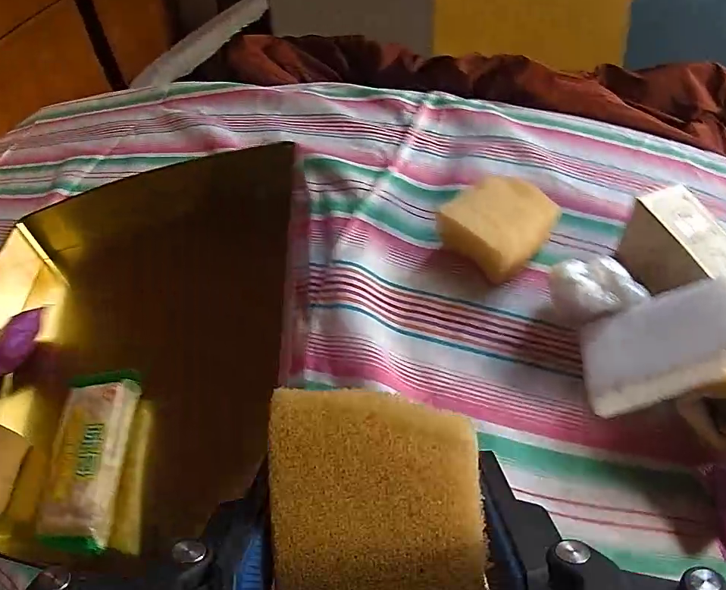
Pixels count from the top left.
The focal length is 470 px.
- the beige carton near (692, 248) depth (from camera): 22.7 centimeters.
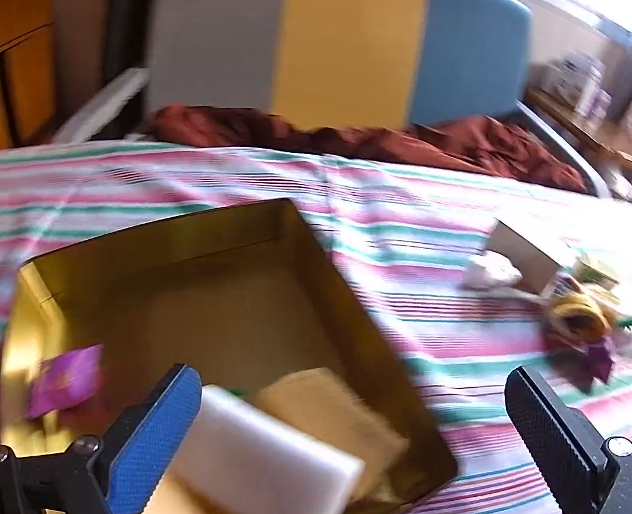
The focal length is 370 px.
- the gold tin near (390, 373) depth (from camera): 24.3 centimeters.
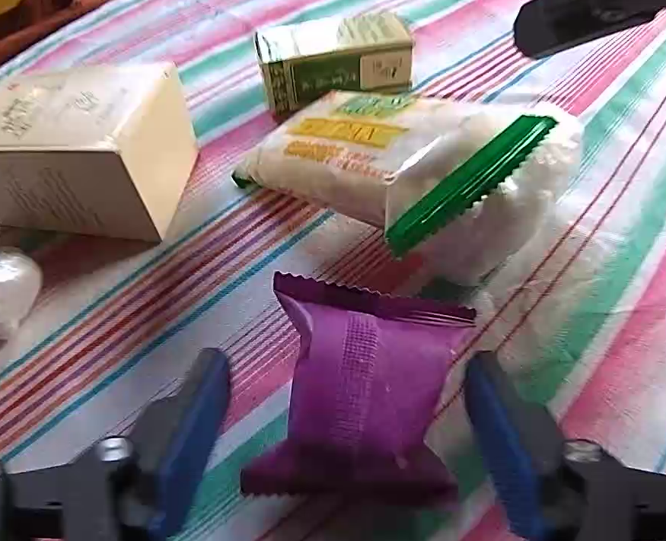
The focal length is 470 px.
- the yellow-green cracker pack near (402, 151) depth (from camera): 12.1 centimeters.
